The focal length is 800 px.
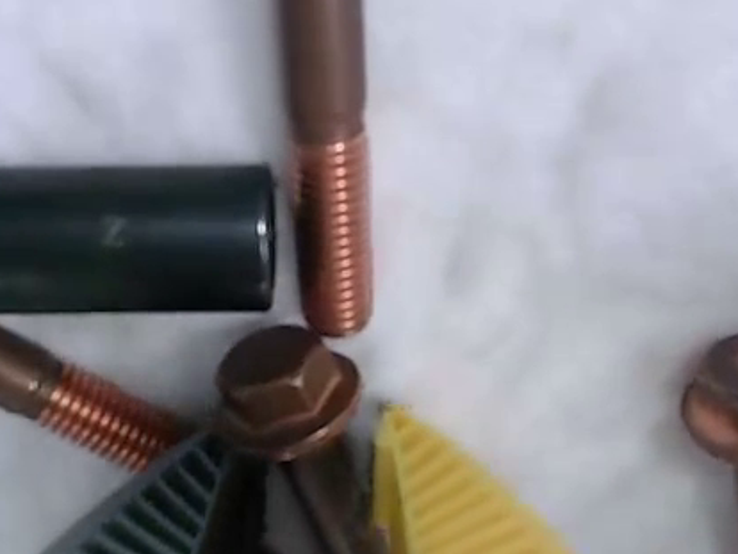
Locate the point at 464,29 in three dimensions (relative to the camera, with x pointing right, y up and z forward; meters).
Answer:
(0.011, 0.029, 0.097)

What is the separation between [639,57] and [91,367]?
82 mm

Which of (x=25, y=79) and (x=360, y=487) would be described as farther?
(x=360, y=487)

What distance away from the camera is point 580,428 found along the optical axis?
12.1cm

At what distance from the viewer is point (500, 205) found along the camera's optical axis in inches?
4.17

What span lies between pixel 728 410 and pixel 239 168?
0.232 feet

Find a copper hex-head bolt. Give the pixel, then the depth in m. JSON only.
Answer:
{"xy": [289, 391], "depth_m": 0.101}

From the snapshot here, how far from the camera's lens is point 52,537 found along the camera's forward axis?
125 millimetres

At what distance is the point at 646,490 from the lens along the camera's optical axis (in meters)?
0.127

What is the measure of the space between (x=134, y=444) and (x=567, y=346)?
0.206 ft

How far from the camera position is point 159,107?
9.8 cm

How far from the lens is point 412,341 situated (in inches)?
4.47

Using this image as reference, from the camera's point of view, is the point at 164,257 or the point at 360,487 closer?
the point at 164,257

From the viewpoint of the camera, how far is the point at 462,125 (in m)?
0.101

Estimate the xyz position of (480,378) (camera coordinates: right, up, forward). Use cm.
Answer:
(1.6, -1.5, 11.7)

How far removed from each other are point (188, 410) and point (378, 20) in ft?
0.198

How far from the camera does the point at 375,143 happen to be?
3.99 inches
